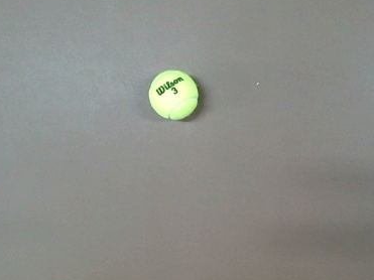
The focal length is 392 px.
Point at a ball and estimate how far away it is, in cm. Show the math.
Pixel: (173, 95)
Opposite edges: (148, 95), (198, 95)
Apparent size = 198 − 148 = 50 px
True size ≈ 6.8 cm
Depth = focal length × true size ÷ apparent size = 392 × 6.8 ÷ 50 = 53.3 cm
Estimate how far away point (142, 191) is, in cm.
61.5
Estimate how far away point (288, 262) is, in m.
0.634
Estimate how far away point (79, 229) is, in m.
0.628
